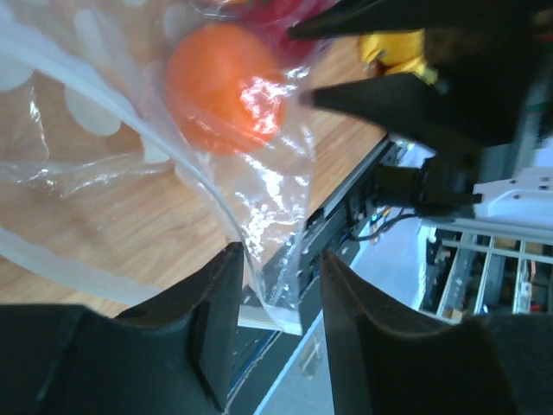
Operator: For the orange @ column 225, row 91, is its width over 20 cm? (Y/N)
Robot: N
